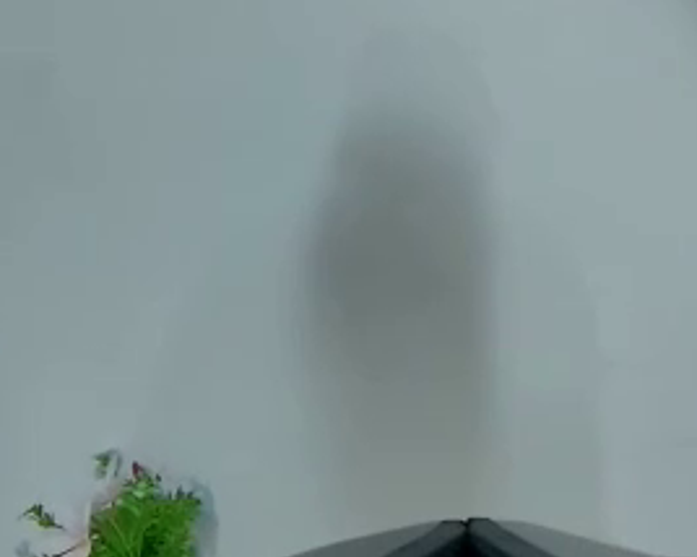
The surface at (453, 118) has a depth from the camera of 52.2 cm.
Looking through the camera, the surface at (604, 389) is about 50.2 cm away.
The distance of the surface at (552, 347) from the surface at (126, 511) is about 53.1 cm.
The camera depth at the surface at (479, 147) is 52.3 cm.
Looking at the surface at (126, 511) and the surface at (292, 157), what sits nearer the lens is the surface at (126, 511).
Looking through the camera, the surface at (552, 347) is about 49.6 cm away.
The surface at (219, 63) appears at a camera distance of 47.0 cm.
